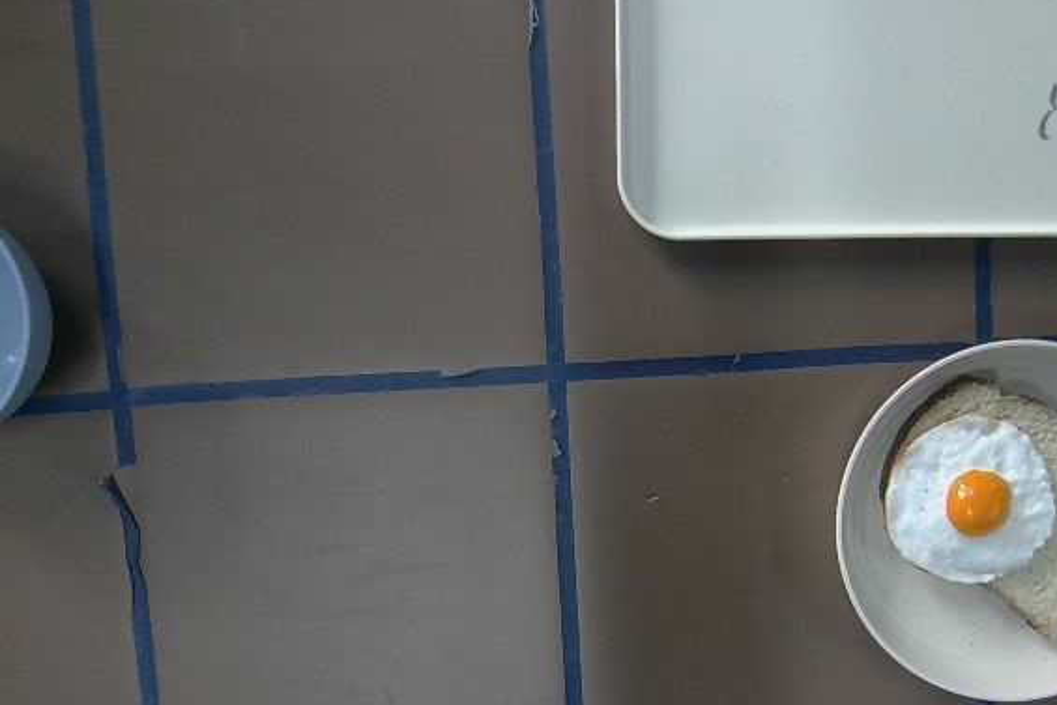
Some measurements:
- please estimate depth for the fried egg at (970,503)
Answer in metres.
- 0.457 metres.
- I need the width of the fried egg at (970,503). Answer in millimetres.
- Roughly 91 millimetres.
